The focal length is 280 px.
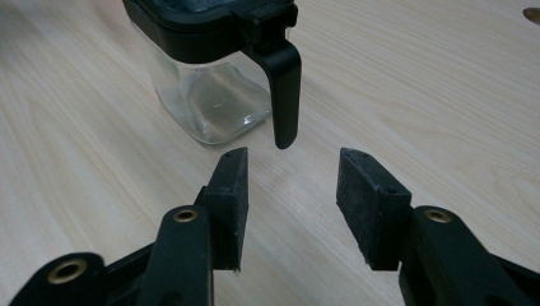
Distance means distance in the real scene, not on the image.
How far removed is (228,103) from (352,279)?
0.455 feet

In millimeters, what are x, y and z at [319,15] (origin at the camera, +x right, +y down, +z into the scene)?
(51, -142, 287)

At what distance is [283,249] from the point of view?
0.482 feet

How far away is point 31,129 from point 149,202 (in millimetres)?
104

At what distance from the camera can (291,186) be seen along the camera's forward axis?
0.169 meters

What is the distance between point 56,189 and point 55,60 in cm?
12.8

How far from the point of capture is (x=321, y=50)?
252 mm

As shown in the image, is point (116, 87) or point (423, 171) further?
point (116, 87)

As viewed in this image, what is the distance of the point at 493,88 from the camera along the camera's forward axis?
235 millimetres

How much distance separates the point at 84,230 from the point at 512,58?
37.5cm

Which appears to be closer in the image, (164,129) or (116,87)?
(164,129)

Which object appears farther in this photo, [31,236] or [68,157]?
[68,157]

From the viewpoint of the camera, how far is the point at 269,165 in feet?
0.582

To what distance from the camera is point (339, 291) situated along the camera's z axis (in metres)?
0.137

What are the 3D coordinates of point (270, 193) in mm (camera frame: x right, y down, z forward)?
(1, 24, 166)

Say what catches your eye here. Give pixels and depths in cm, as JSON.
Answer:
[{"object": "jar", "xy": [210, 101], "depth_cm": 20.2}]

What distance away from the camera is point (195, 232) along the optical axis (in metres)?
0.063

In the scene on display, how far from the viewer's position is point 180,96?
0.203 metres
